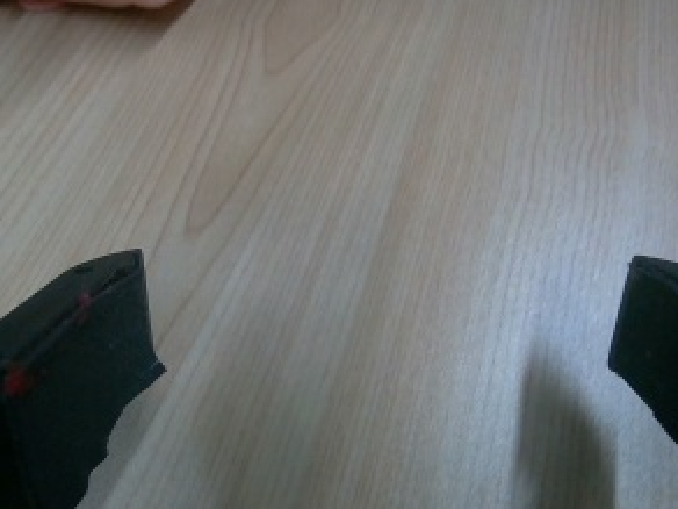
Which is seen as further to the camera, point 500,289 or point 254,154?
point 254,154

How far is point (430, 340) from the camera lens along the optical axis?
0.373 ft

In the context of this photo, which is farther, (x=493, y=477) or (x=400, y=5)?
(x=400, y=5)

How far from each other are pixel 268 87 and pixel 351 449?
0.11 meters

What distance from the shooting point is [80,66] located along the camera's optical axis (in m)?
0.16

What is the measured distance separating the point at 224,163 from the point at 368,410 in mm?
77

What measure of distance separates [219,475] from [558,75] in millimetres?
141

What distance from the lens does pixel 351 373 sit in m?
0.11

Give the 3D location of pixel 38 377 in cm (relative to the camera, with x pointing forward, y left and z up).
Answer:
(6.2, 3.8, -1.5)

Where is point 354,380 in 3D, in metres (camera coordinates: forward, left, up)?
(0.110, -0.003, -0.028)

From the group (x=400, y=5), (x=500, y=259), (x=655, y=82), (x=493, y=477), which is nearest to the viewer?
(x=493, y=477)

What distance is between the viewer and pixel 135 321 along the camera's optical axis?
3.37 inches

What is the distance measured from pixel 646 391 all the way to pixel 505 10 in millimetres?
131

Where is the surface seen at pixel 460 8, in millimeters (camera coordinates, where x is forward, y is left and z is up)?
(166, -40, 81)

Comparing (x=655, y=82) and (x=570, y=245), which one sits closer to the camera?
(x=570, y=245)

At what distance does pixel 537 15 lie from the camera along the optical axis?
0.533 feet

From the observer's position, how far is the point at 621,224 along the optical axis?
0.411 ft

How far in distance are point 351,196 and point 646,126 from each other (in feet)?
0.28

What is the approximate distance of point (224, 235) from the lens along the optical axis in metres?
0.13

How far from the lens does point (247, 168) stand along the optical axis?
0.457ft

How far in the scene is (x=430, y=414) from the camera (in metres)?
0.11

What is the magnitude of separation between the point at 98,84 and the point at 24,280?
0.07 m

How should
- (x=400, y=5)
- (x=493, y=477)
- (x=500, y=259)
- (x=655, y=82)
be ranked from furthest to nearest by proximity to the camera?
(x=400, y=5), (x=655, y=82), (x=500, y=259), (x=493, y=477)
